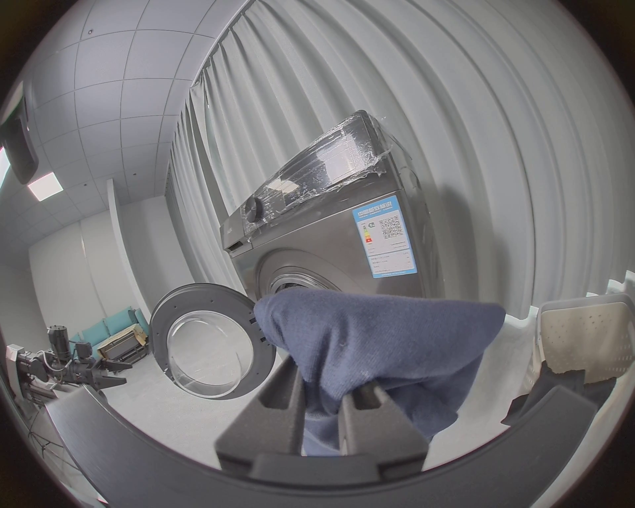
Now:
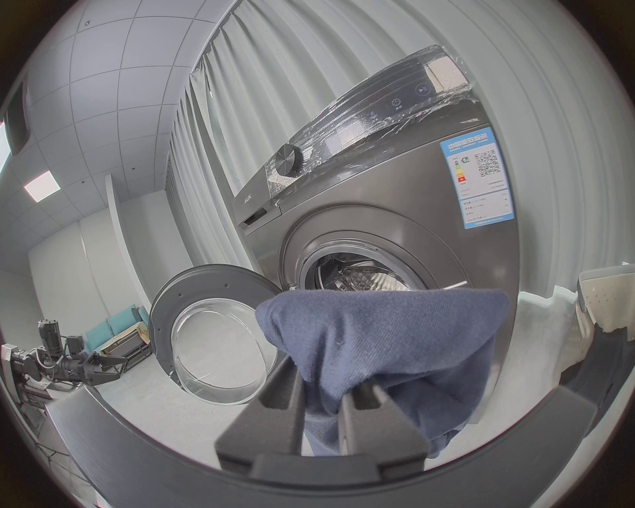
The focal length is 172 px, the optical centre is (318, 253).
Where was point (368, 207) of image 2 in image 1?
[308, 253]
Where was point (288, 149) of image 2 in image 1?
[252, 202]
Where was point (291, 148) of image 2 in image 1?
[254, 201]
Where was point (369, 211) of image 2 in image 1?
[309, 256]
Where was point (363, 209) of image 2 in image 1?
[305, 254]
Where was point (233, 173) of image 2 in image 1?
[228, 190]
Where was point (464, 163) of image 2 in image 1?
[371, 227]
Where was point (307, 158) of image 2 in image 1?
[265, 210]
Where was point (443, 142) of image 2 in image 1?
[354, 210]
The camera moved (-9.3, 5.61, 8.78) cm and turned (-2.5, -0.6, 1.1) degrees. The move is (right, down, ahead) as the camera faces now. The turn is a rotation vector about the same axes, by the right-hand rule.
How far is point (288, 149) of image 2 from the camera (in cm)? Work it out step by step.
Match in image 1: (252, 202)
Lens distortion: too large to triangulate
Depth by eye: about 27.5 cm
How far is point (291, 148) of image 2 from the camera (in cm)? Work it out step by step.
Match in image 1: (254, 201)
Lens distortion: too large to triangulate
Depth by eye: about 27.0 cm
